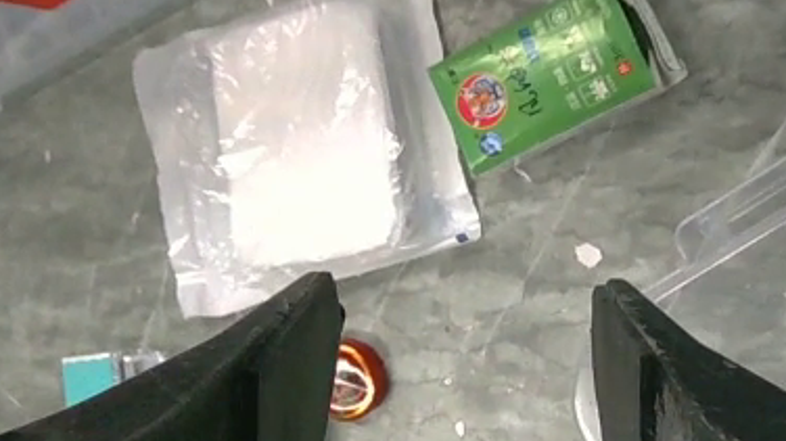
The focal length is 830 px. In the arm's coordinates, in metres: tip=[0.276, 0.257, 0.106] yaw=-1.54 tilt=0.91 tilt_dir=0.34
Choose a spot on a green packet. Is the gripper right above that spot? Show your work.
Green packet: pixel (555, 76)
Spot straight below the gripper: (605, 246)
Error right in the picture ≈ -0.009 m
Error up in the picture ≈ 0.046 m
Picture right, in the arm's axes = (cos(yaw), sin(yaw)) = (cos(-1.54), sin(-1.54)) = (0.031, -1.000)
Picture up, in the arm's axes = (-sin(yaw), cos(yaw)) = (1.000, 0.031)
Move = error right × picture right + error up × picture up = -0.009 × (0.031, -1.000) + 0.046 × (1.000, 0.031) = (0.046, 0.010) m
Goal = tip + move = (0.276, 0.257) + (0.046, 0.010) = (0.322, 0.267) m
Distance to move = √(0.046² + 0.010²) = 0.047 m
Lined up (within 0.02 m)? 0.047 ≥ 0.02, so no
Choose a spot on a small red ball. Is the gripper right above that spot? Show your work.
Small red ball: pixel (358, 377)
Spot straight below the gripper: (605, 246)
Error right in the picture ≈ -0.076 m
Error up in the picture ≈ -0.044 m
Picture right, in the arm's axes = (cos(yaw), sin(yaw)) = (cos(-1.54), sin(-1.54)) = (0.031, -1.000)
Picture up, in the arm's axes = (-sin(yaw), cos(yaw)) = (1.000, 0.031)
Move = error right × picture right + error up × picture up = -0.076 × (0.031, -1.000) + (-0.044) × (1.000, 0.031) = (-0.046, 0.075) m
Goal = tip + move = (0.276, 0.257) + (-0.046, 0.075) = (0.230, 0.332) m
Distance to move = √((-0.046)² + 0.075²) = 0.088 m
Lined up (within 0.02 m)? 0.088 ≥ 0.02, so no
